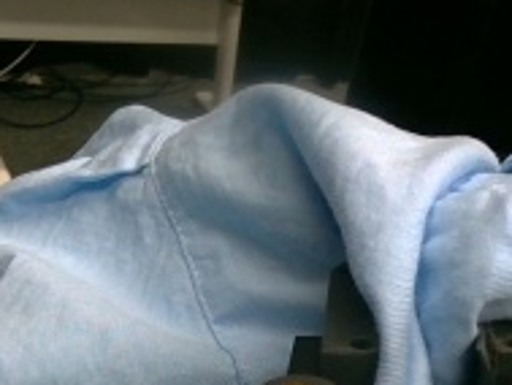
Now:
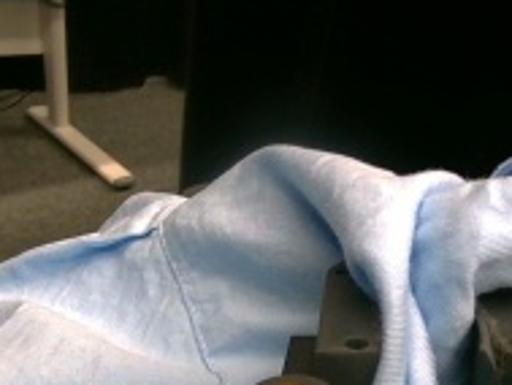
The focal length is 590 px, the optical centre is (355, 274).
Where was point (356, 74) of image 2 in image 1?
[511, 77]
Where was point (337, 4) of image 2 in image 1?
[502, 10]
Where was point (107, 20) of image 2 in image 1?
[272, 19]
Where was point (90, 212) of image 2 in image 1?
hidden
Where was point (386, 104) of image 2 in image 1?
out of view
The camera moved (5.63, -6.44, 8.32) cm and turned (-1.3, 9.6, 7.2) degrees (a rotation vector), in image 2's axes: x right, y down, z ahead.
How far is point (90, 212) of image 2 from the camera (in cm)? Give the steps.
Same point in image 1: hidden, so can't triangulate
Depth ≈ 152.6 cm
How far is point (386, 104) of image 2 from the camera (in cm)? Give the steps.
Same point in image 1: out of view, so can't triangulate
Depth ≈ 105.1 cm
